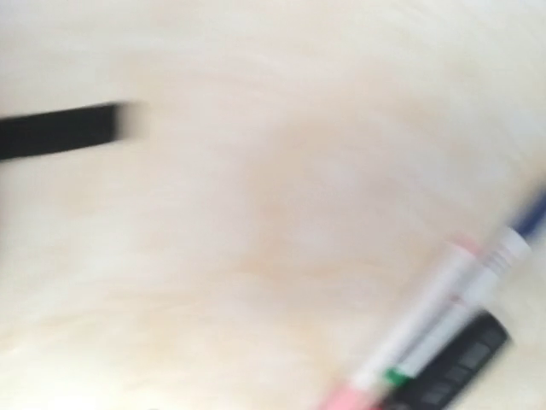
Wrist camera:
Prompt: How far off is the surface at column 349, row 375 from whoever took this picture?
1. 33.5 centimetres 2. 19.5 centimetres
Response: 2. 19.5 centimetres

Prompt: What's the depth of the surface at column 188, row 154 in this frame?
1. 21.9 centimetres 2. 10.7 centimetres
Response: 1. 21.9 centimetres

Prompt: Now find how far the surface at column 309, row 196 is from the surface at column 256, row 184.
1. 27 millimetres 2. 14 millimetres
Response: 1. 27 millimetres

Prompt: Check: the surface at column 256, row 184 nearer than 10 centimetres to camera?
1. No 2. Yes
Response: 1. No

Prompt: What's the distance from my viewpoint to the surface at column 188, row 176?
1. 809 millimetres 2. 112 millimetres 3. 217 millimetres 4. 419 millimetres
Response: 3. 217 millimetres

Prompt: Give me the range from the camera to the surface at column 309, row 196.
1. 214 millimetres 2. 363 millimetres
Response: 1. 214 millimetres

